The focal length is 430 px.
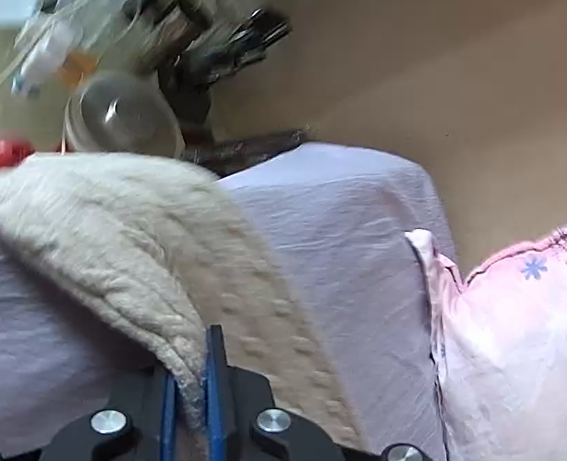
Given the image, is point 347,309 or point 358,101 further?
point 358,101

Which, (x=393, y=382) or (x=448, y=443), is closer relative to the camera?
(x=393, y=382)

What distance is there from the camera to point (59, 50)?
387 mm

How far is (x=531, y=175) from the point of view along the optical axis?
1.346ft

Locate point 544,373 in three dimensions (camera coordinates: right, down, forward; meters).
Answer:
(0.210, 0.106, 0.273)

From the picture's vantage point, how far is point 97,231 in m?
0.105

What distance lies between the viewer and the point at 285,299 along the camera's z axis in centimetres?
15.3

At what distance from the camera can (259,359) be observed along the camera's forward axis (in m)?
0.136

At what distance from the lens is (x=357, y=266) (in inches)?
9.14

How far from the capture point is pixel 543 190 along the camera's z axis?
406 millimetres

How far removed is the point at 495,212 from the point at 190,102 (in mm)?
412

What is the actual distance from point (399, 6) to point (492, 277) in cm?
31.0

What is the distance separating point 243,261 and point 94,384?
0.065 metres

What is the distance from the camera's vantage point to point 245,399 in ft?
0.292

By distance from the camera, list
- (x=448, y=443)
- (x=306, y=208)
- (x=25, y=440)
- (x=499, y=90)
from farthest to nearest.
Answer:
(x=499, y=90) > (x=448, y=443) > (x=306, y=208) > (x=25, y=440)

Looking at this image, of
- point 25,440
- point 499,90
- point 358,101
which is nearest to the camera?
point 25,440

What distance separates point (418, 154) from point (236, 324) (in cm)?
40.3

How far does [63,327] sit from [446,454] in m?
0.322

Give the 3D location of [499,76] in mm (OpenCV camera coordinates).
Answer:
(244, -164, 402)

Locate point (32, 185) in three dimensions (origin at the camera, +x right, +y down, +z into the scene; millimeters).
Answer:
(-68, -13, 101)

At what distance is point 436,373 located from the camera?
0.303 metres

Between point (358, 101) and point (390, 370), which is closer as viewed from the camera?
point (390, 370)

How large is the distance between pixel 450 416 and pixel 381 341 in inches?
5.52
